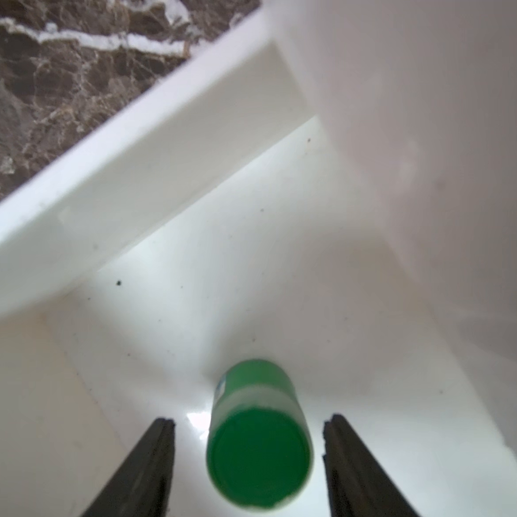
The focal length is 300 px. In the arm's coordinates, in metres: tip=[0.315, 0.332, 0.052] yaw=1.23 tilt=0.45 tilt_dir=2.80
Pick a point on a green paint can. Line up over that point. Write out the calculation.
Green paint can: pixel (257, 458)
Going straight down, the gripper lands at: (246, 435)
Error right in the picture ≈ 0.003 m
Error up in the picture ≈ -0.001 m
Picture right, in the arm's axes = (cos(yaw), sin(yaw)) = (cos(1.23), sin(1.23)) = (0.334, 0.942)
Picture up, in the arm's axes = (-sin(yaw), cos(yaw)) = (-0.942, 0.334)
Move = error right × picture right + error up × picture up = 0.003 × (0.334, 0.942) + (-0.001) × (-0.942, 0.334) = (0.002, 0.002) m
New position = tip + move = (0.315, 0.332) + (0.002, 0.002) = (0.317, 0.334) m
Distance to move = √(0.002² + 0.002²) = 0.003 m
Already lined up (within 0.02 m)? 0.003 < 0.02, so yes
